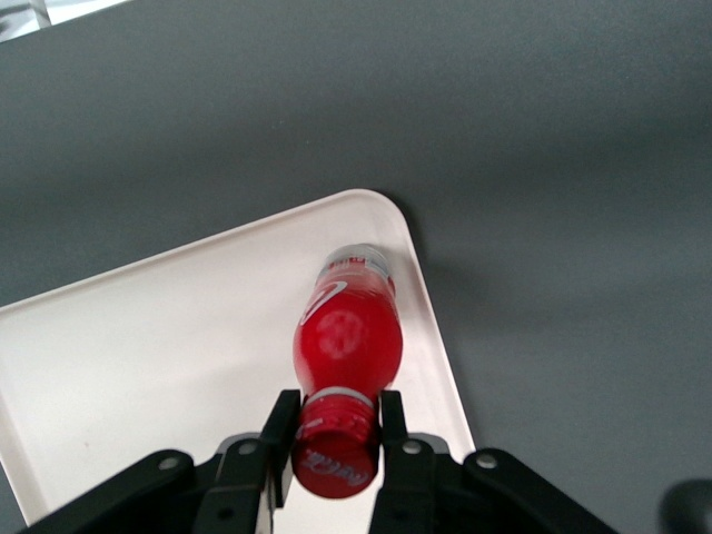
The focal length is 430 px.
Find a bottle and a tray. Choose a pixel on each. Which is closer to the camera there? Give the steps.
Bottle: pixel (347, 336), depth ≈ 17.2 cm
Tray: pixel (129, 362), depth ≈ 33.2 cm
Depths: 17.2 < 33.2
Closer: bottle
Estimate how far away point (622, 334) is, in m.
0.291
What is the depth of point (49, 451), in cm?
35.1
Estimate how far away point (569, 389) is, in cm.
30.0
